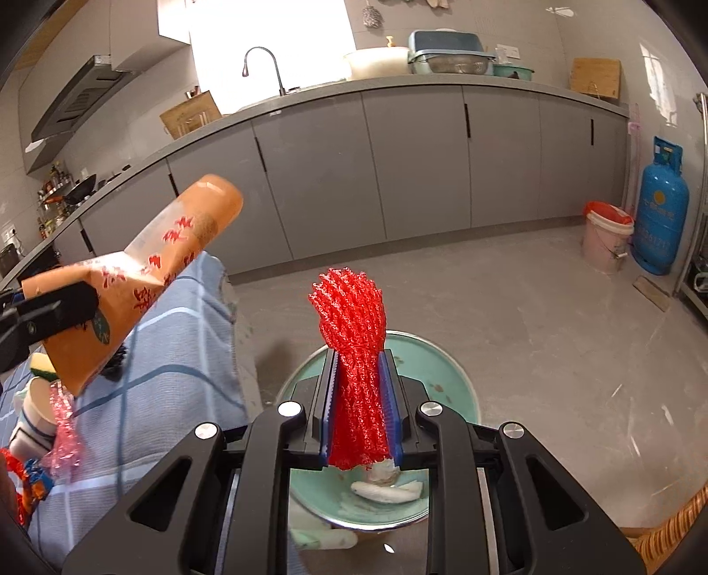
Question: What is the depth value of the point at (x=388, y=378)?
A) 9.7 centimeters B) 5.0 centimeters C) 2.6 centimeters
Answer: A)

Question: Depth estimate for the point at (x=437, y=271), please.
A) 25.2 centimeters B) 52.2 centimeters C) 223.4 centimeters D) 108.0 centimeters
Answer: D)

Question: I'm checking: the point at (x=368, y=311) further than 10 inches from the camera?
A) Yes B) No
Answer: B)

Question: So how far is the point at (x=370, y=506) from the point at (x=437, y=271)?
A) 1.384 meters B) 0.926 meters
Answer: B)

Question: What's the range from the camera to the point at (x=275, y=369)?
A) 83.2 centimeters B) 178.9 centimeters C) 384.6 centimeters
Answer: A)

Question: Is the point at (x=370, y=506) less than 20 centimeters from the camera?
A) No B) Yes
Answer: A)

